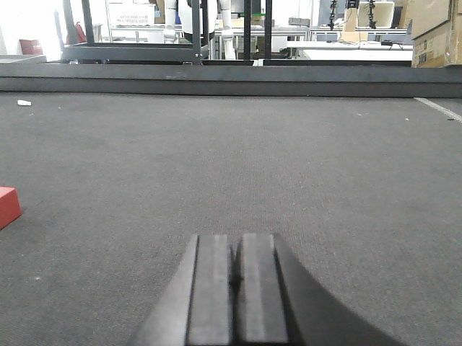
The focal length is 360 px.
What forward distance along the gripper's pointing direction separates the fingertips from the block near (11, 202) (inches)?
10.4 inches.
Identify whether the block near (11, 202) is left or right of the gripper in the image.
Left.
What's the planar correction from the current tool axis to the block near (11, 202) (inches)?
9.6 inches to the left, 4.7 inches down.
